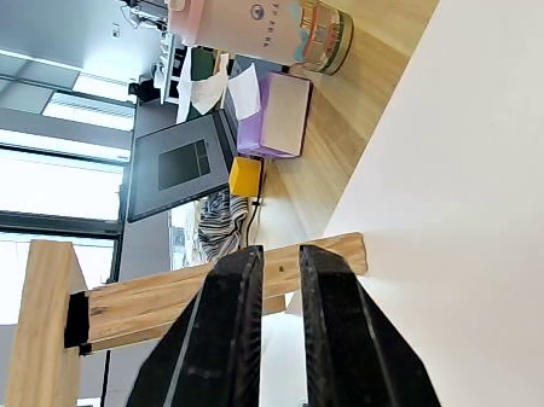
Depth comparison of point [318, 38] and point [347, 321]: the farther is point [318, 38].
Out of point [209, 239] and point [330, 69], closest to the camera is point [330, 69].
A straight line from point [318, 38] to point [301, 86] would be 9.8 centimetres long.
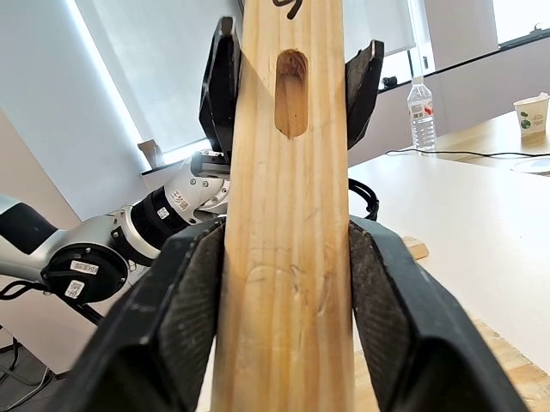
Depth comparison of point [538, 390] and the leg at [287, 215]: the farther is point [538, 390].
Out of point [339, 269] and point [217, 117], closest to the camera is point [339, 269].
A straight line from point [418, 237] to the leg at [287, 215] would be 38.2 centimetres long.
